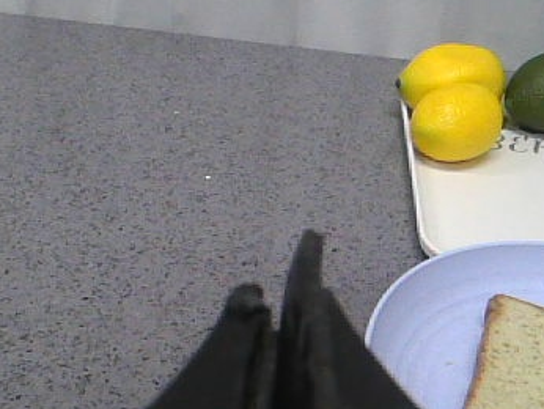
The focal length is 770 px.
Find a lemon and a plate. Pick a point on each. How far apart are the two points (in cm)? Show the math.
Lemon: pixel (458, 118), depth ≈ 54.2 cm
Plate: pixel (423, 331), depth ≈ 38.8 cm
Gap in the image plane ≈ 12.7 cm
Depth gap = 54.2 − 38.8 = 15.4 cm
Total distance = √(gap in the image plane² + depth gap²) = √(12.7² + 15.4²) = 20.0 cm
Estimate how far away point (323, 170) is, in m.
0.548
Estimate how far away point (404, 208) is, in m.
0.512
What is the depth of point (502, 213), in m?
0.513
